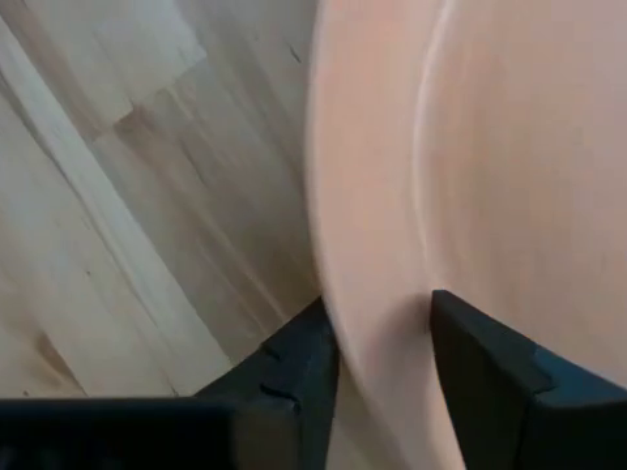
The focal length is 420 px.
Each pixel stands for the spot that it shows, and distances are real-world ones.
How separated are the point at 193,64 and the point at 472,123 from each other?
0.261 feet

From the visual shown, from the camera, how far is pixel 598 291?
0.10m

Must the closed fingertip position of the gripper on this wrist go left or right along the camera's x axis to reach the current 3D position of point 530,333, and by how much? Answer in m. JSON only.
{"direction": "right", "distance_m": 0.035}

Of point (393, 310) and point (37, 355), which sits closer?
point (393, 310)

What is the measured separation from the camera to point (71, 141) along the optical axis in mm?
132

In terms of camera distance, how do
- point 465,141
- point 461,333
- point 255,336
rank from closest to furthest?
1. point 461,333
2. point 465,141
3. point 255,336

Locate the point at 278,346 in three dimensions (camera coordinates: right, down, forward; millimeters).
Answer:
(-6, 19, 74)

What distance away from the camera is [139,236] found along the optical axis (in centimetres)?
13.1

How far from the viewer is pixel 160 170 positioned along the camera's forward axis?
5.07 inches

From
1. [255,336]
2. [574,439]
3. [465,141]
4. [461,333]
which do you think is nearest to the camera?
[574,439]

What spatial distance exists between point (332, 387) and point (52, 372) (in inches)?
4.04

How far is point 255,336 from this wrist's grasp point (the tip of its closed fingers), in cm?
4.4

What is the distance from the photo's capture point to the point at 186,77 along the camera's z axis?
12.5 cm

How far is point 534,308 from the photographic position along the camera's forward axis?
0.10 meters

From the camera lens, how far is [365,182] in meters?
0.09

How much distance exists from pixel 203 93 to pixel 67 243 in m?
0.06

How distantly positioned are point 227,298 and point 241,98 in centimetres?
5.8

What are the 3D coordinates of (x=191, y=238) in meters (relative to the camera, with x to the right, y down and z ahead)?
(-0.036, 0.001, 0.129)

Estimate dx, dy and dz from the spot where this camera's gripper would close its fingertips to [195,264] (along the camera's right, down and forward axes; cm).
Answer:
(-5.5, -1.0, 2.2)

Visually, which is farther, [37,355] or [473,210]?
[37,355]

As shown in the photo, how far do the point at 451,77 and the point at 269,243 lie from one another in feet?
0.22

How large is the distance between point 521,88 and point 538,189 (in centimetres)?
2.5

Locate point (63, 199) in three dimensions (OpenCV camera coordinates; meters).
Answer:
(-0.075, -0.011, 0.134)

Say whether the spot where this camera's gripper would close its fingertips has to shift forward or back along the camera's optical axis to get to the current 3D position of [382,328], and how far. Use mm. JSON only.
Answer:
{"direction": "back", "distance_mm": 18}

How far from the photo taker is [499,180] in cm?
10.2

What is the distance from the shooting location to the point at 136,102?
0.420 feet

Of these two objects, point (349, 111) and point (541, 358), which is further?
point (349, 111)
